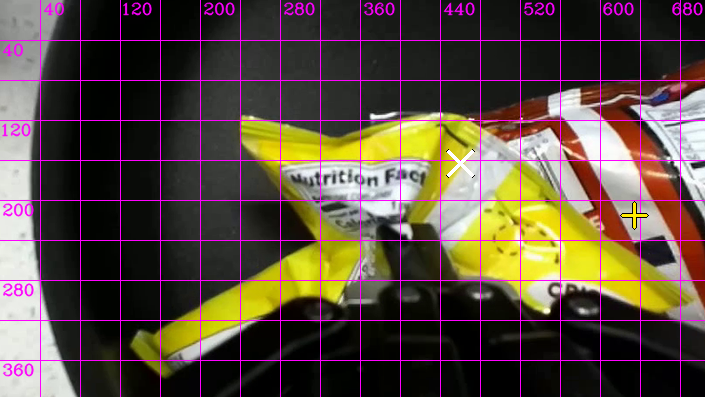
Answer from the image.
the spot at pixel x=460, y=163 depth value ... 0.186 m.
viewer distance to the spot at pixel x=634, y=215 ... 0.203 m.
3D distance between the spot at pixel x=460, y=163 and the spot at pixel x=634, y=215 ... 0.059 m.
